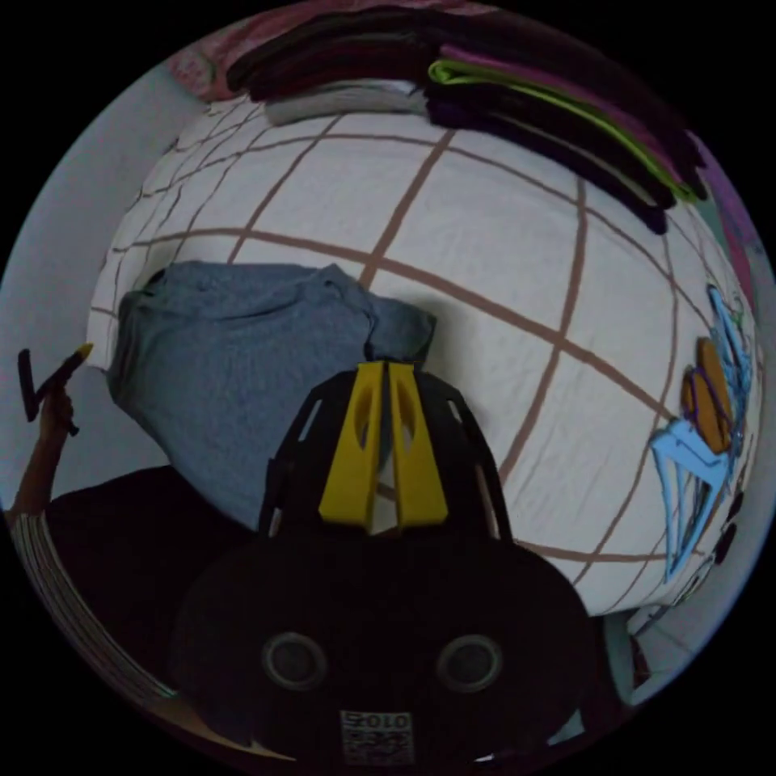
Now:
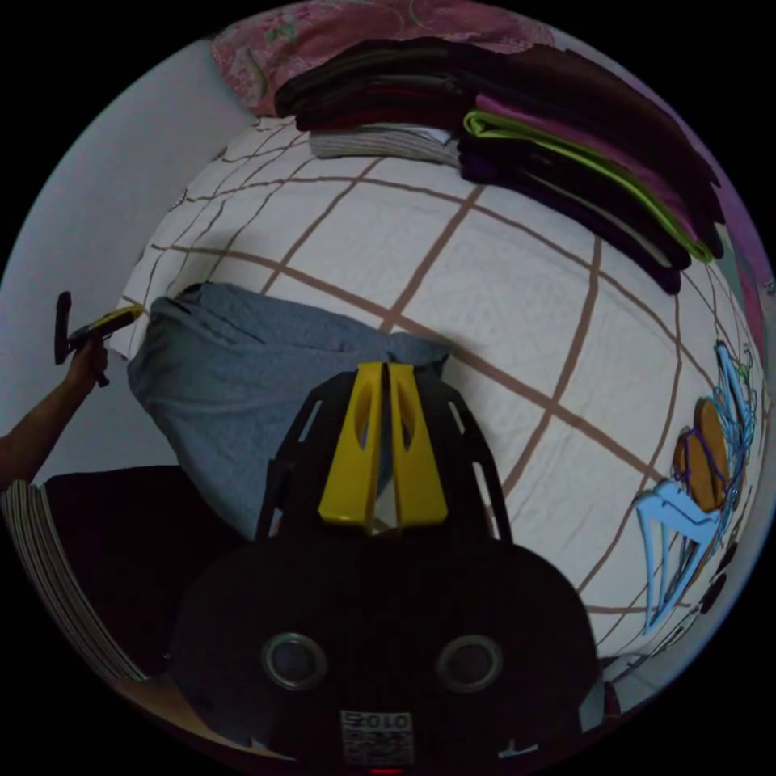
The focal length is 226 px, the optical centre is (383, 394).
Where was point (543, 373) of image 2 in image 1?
[546, 306]
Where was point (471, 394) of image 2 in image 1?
[472, 333]
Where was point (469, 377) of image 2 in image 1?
[467, 314]
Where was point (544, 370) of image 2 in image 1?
[546, 304]
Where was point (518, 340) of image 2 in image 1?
[515, 273]
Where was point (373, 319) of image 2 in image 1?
[354, 266]
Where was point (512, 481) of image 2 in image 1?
[528, 425]
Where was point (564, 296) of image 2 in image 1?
[555, 229]
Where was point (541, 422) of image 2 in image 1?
[551, 359]
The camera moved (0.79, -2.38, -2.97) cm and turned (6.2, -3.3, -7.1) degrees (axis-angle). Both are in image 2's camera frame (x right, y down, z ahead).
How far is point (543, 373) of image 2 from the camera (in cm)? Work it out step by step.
Match in image 1: (546, 306)
Lens distortion: too large to triangulate
Depth ≈ 21.0 cm
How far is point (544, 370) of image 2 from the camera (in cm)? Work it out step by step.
Match in image 1: (546, 304)
Lens distortion: too large to triangulate
Depth ≈ 21.0 cm
